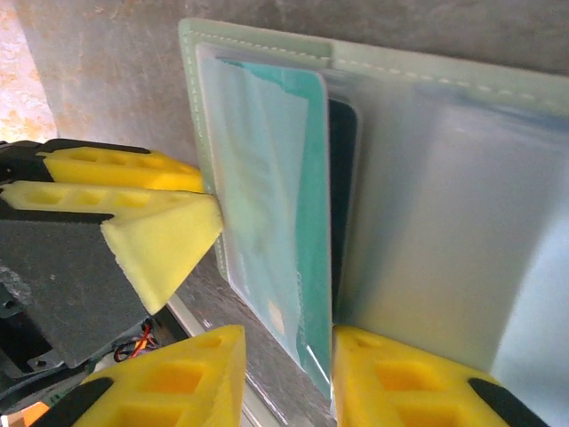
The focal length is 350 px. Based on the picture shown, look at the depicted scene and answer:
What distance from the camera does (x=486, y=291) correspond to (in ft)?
0.217

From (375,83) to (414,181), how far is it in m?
0.021

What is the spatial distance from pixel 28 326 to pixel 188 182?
7.1 cm

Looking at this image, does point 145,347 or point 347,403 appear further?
point 145,347

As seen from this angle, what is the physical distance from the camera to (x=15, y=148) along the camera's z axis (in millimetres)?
132

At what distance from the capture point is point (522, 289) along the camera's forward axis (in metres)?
0.061

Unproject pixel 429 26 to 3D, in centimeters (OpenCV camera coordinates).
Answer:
(2.4, -3.1, 5.7)

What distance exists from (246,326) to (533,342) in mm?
129

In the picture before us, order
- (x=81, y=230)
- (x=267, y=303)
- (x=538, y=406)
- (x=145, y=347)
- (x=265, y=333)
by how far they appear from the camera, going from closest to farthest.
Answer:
(x=538, y=406) < (x=81, y=230) < (x=267, y=303) < (x=265, y=333) < (x=145, y=347)

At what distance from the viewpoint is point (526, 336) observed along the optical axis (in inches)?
2.49

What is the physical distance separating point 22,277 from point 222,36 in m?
0.086

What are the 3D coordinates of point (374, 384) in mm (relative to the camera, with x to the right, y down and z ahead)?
(16, 31, 62)

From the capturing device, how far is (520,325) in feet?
0.208

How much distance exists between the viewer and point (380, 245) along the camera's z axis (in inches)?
3.28

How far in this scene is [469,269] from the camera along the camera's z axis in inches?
2.65

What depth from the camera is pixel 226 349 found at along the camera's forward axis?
0.247 feet

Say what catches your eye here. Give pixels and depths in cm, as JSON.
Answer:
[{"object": "dark card", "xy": [344, 170], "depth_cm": 8.0}]

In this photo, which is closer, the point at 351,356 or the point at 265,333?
the point at 351,356
